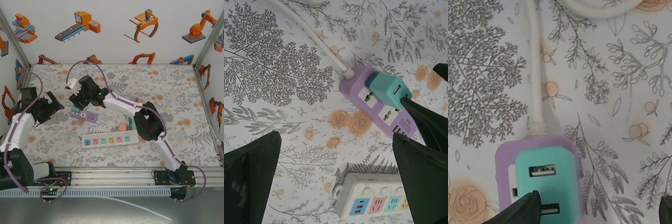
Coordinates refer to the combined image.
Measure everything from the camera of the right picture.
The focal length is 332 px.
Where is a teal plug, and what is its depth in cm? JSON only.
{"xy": [546, 188], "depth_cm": 15.3}
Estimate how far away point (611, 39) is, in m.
0.237
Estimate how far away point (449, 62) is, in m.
0.232
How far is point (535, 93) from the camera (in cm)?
22.9
